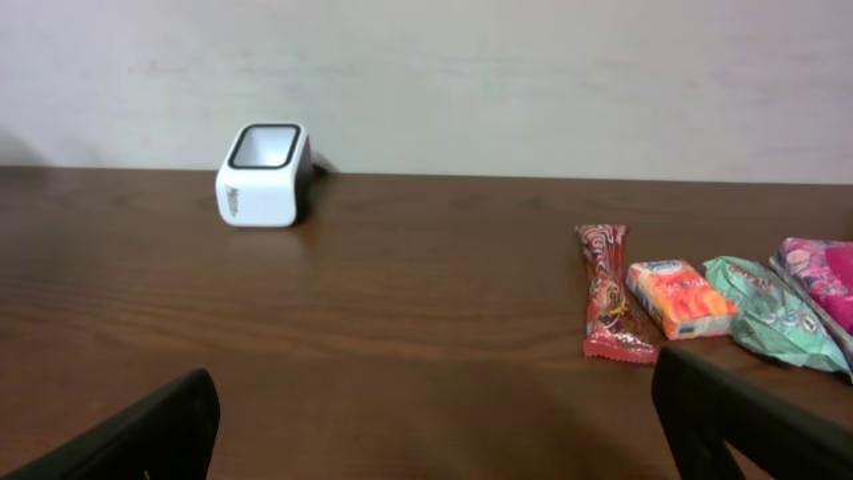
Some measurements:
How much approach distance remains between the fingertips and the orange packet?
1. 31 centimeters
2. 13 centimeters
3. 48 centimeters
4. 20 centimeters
4

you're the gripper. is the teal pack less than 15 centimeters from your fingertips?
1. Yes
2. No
2

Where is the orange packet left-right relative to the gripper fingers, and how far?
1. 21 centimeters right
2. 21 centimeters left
1

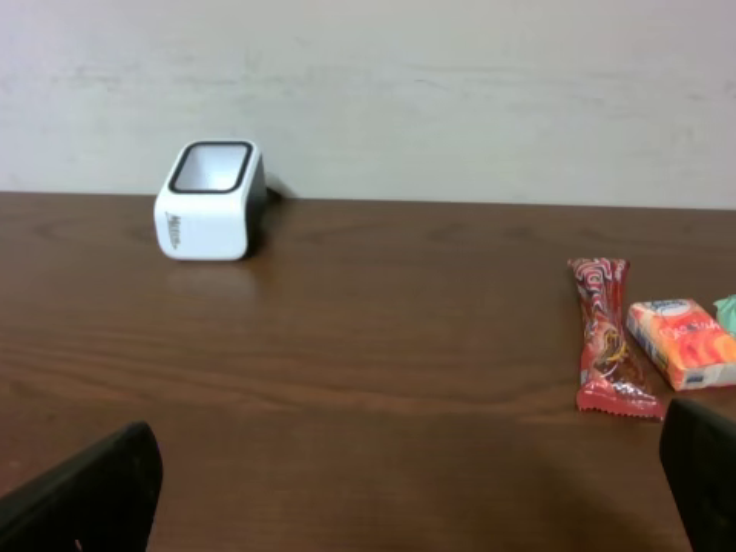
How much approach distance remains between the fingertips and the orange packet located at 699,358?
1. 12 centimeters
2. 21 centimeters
2

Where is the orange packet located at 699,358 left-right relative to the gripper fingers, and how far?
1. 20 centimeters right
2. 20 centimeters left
1

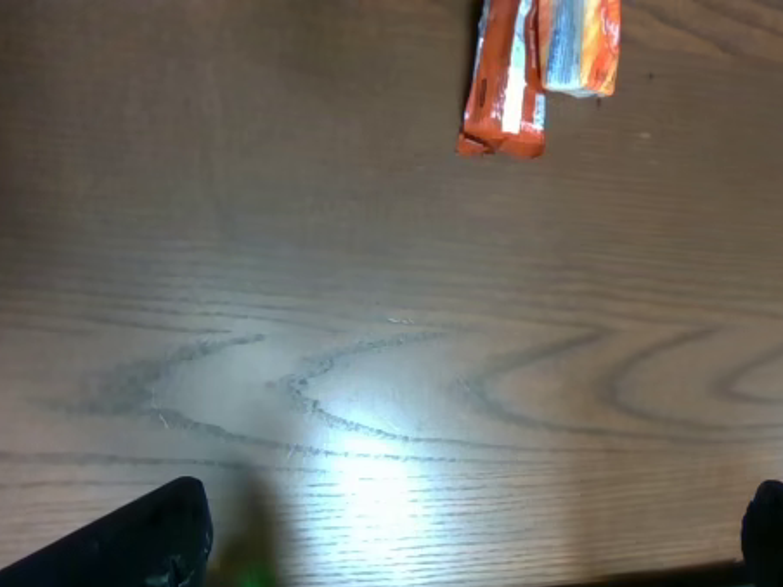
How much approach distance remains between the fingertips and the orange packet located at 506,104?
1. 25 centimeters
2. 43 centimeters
1

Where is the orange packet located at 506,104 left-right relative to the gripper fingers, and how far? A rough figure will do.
2 centimeters right

